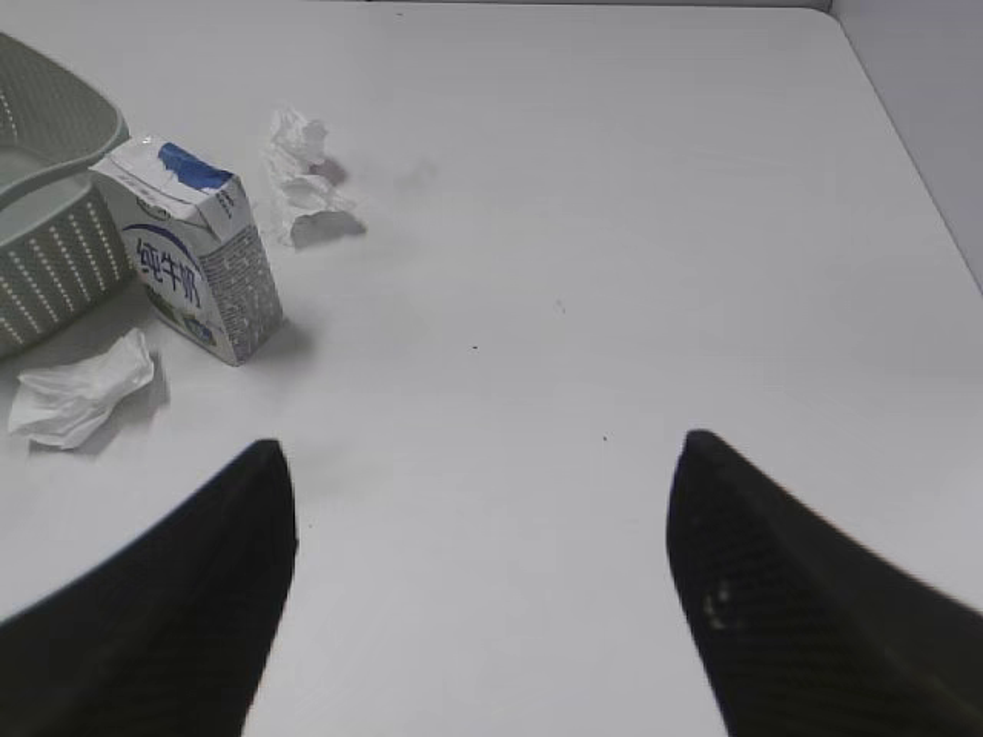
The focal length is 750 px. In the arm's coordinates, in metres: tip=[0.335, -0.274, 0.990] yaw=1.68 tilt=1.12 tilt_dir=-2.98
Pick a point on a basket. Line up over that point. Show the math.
Basket: pixel (48, 231)
Spot straight below the gripper: below the picture
Gap right in the picture ≈ -0.231 m
Gap up in the picture ≈ 0.235 m
Picture right, in the arm's axes = (cos(yaw), sin(yaw)) = (cos(1.68), sin(1.68)) = (-0.109, 0.994)
Picture up, in the arm's axes = (-sin(yaw), cos(yaw)) = (-0.994, -0.109)
Move = gap right × picture right + gap up × picture up = -0.231 × (-0.109, 0.994) + 0.235 × (-0.994, -0.109) = (-0.208, -0.255) m
New position = tip + move = (0.335, -0.274) + (-0.208, -0.255) = (0.127, -0.529) m
Distance to move = √((-0.208)² + (-0.255)²) = 0.329 m
Lined up before the move (within 0.02 m)? 0.329 ≥ 0.02, so no
